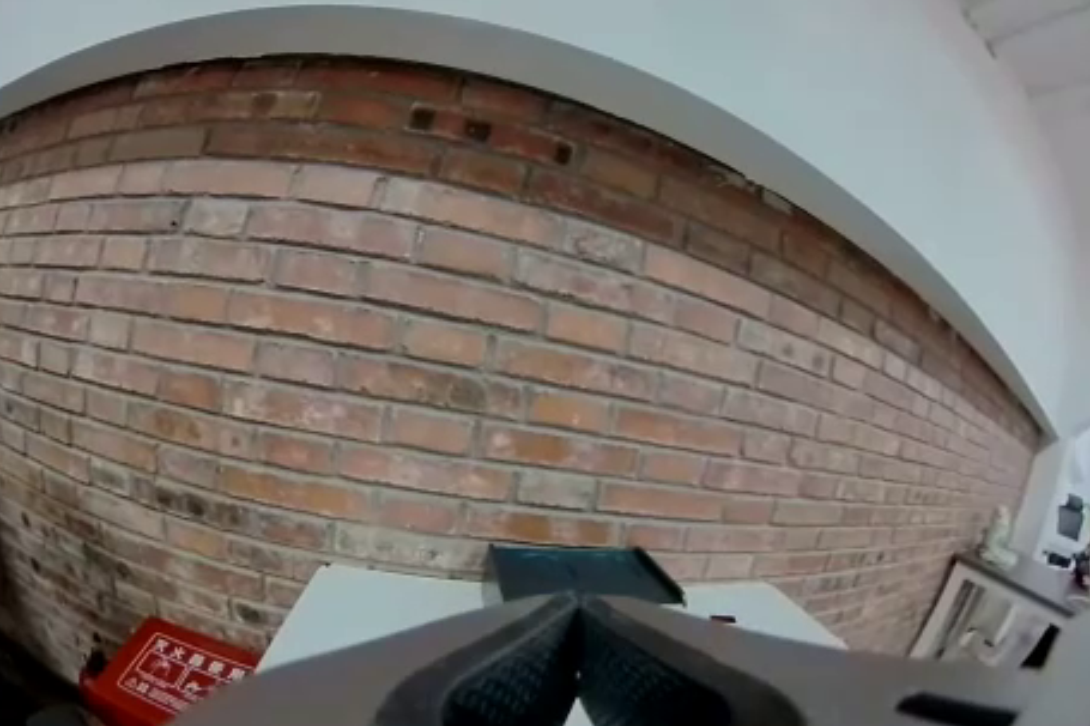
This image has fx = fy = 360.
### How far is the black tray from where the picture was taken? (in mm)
about 435 mm

